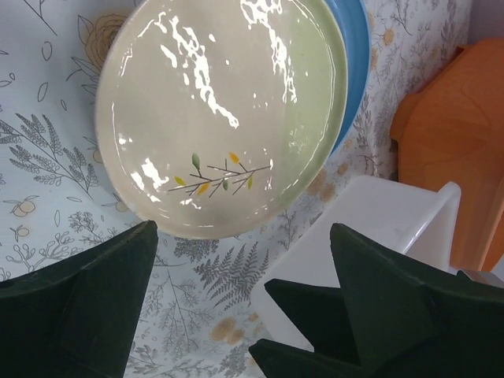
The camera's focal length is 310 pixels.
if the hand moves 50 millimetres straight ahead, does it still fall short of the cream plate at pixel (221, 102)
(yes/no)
yes

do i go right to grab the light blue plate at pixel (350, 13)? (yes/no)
yes

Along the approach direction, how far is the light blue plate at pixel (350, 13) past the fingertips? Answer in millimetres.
about 213 millimetres

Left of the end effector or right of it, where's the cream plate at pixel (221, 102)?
left

